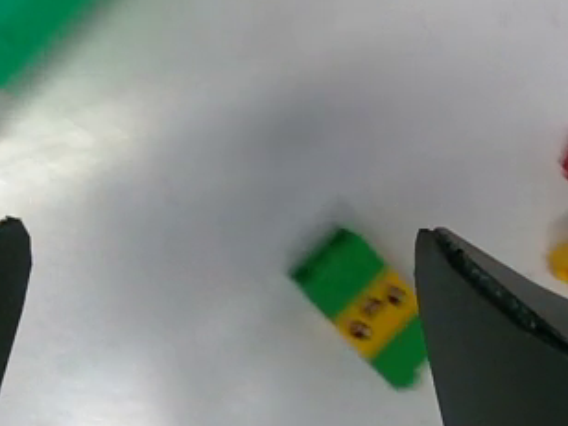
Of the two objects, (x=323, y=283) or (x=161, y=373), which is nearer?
(x=323, y=283)

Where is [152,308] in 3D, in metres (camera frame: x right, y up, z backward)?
(-0.053, -0.038, -0.293)

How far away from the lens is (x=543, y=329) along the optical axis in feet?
0.309

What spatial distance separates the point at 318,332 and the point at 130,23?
0.484 feet

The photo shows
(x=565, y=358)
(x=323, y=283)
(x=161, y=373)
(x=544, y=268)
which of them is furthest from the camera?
(x=544, y=268)

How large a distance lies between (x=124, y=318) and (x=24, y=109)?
0.092m

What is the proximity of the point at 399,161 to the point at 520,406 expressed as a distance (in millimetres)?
210

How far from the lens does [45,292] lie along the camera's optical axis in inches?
11.24

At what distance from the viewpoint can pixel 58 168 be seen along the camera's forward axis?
0.279 meters

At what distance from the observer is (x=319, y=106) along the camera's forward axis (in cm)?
29.2

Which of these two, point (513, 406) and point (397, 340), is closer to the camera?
point (513, 406)

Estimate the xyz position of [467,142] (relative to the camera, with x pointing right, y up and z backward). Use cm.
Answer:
(7.6, 3.0, -30.5)

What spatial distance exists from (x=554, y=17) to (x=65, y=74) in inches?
8.00

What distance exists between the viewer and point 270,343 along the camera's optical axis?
30.3cm

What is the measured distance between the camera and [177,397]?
300mm

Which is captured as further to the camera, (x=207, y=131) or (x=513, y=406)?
(x=207, y=131)

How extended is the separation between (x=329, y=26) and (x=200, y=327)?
13.3 cm

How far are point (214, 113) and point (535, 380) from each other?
211mm

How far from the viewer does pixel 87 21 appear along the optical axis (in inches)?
10.73

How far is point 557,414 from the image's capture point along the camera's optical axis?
0.284 ft

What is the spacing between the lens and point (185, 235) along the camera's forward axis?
0.955ft

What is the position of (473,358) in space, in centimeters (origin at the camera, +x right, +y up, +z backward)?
(3.0, -2.3, -11.7)

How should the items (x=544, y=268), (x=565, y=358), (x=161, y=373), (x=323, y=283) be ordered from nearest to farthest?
(x=565, y=358) < (x=323, y=283) < (x=161, y=373) < (x=544, y=268)
